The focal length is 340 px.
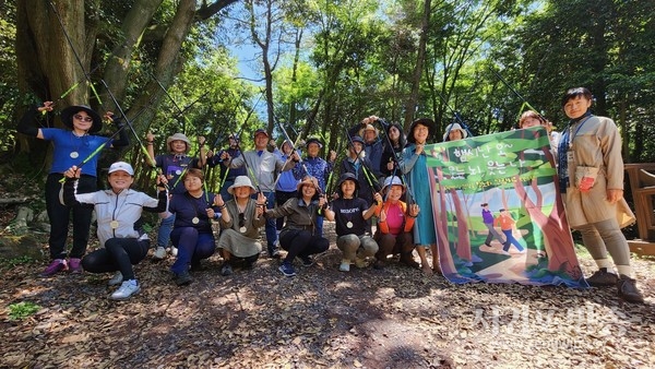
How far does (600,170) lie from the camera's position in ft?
13.2

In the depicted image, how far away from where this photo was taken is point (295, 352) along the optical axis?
2920 millimetres

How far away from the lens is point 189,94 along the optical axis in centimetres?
1273

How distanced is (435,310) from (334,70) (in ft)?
50.8

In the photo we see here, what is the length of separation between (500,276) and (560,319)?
96 centimetres

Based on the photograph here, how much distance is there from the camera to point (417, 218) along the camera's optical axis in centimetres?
492

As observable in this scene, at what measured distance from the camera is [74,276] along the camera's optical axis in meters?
4.36

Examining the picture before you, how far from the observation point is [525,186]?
4.65 meters

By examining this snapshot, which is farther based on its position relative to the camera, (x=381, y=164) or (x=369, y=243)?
(x=381, y=164)

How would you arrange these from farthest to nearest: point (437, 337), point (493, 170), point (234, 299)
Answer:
point (493, 170), point (234, 299), point (437, 337)

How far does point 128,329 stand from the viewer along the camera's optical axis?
3266 mm

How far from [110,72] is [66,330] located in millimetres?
5564

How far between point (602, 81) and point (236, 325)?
14.1m

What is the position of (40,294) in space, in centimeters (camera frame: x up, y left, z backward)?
(-125, 328, -384)

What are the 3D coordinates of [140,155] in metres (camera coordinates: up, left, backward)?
(1.32, 8.55, -15.31)

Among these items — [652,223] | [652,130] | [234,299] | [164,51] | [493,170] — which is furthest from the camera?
[652,130]

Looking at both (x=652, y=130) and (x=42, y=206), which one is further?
(x=652, y=130)

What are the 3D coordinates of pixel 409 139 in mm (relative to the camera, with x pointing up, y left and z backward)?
(710, -1292, -5258)

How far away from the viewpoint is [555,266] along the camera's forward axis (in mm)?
4359

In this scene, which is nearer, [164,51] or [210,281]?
[210,281]

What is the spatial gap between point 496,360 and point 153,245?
19.8 ft

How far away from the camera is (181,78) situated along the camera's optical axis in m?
11.5

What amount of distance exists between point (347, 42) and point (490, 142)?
13984 millimetres
